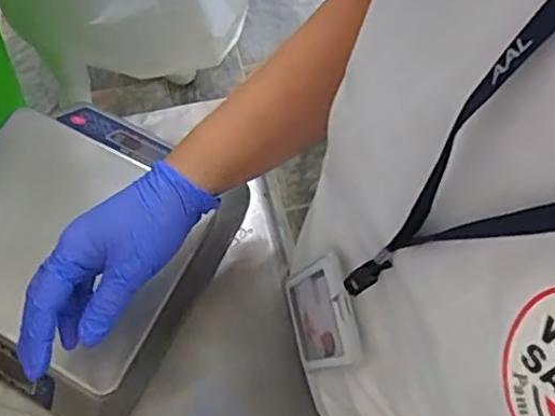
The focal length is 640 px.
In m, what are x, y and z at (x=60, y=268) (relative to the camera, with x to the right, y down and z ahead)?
(-0.138, 0.039, 0.400)

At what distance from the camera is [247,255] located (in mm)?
663

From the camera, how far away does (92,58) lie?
118.1 centimetres

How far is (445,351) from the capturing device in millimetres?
305

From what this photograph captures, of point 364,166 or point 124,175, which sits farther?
point 124,175

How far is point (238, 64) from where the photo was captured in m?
1.60

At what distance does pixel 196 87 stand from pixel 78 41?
48.1 cm

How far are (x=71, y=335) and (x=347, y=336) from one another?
19.2cm

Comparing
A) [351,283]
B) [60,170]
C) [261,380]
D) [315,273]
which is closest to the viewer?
[351,283]

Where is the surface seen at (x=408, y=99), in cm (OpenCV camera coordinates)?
(5.8, -4.9, 29.6)

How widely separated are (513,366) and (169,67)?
1.14 meters

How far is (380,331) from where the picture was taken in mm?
366

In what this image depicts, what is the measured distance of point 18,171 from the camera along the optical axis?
0.56 meters

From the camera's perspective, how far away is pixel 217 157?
1.385 feet

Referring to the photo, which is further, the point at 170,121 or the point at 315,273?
the point at 170,121

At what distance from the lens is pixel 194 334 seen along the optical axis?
25.18 inches

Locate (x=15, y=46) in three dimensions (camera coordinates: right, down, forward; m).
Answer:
(-0.678, -0.415, 1.563)

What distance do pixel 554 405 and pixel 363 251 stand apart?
0.393 ft

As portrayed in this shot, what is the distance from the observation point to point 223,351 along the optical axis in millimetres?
644

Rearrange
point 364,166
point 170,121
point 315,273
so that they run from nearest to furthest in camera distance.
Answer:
point 364,166 → point 315,273 → point 170,121

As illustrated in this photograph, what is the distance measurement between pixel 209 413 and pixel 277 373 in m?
0.08

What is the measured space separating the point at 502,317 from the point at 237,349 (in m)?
0.41
